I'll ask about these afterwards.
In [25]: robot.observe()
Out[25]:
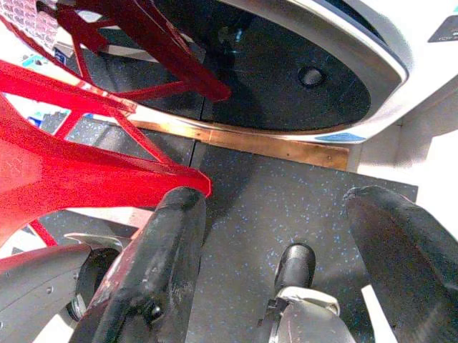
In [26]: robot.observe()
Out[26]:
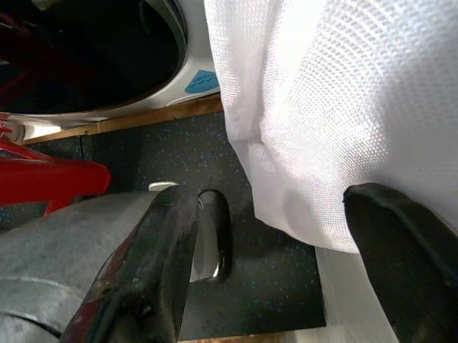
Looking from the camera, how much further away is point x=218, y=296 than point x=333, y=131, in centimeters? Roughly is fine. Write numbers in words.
fifty-one centimetres
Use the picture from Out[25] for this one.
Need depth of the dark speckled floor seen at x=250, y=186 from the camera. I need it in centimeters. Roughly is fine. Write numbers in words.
sixty-four centimetres
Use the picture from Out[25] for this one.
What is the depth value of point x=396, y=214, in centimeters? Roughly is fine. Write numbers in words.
seven centimetres
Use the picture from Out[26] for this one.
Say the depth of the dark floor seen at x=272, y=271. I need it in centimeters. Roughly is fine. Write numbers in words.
sixty centimetres
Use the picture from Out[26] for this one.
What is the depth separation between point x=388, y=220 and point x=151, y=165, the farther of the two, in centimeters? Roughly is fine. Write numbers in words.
fifty-seven centimetres
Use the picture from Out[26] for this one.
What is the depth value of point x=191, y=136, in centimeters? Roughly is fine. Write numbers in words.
sixty-four centimetres
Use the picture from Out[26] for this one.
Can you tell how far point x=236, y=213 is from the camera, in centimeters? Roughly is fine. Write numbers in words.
sixty-two centimetres
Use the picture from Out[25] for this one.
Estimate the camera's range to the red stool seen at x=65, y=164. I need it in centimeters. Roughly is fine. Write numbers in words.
thirty-three centimetres
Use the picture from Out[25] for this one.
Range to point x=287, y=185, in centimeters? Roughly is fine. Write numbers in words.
sixty-three centimetres
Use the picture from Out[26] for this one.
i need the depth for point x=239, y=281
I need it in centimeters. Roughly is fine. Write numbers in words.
sixty-one centimetres
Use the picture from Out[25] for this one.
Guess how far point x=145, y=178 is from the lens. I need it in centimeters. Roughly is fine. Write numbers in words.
forty-seven centimetres
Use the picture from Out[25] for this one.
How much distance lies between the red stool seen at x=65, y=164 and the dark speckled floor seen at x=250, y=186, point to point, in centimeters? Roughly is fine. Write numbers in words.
thirty-nine centimetres
